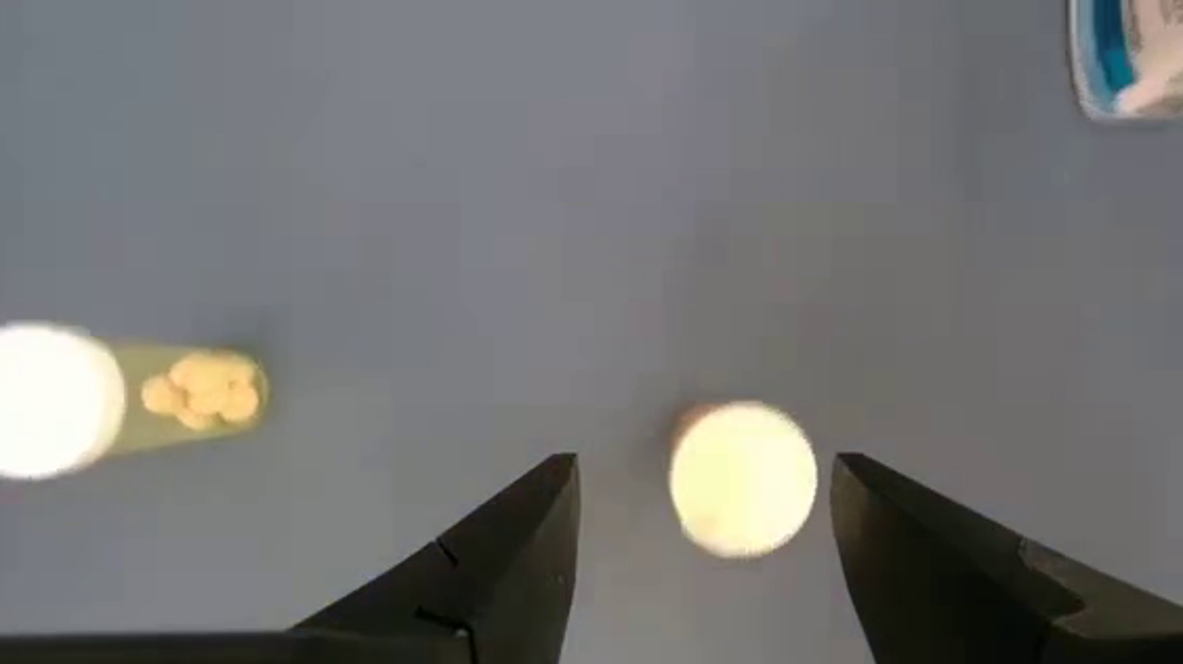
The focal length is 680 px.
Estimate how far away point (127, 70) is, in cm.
17.8
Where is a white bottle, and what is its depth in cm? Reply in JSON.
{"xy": [1173, 55], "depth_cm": 15.0}
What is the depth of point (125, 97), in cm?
17.8
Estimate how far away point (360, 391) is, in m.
0.180
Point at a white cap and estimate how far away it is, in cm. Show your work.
Pixel: (57, 379)
Opposite edges: (57, 326), (57, 473)
Apparent span = 473 − 326 = 147 px
Real span ≈ 2.7 cm
Depth = focal length × real span / apparent span = 680 × 2.7 / 147 = 12.5 cm
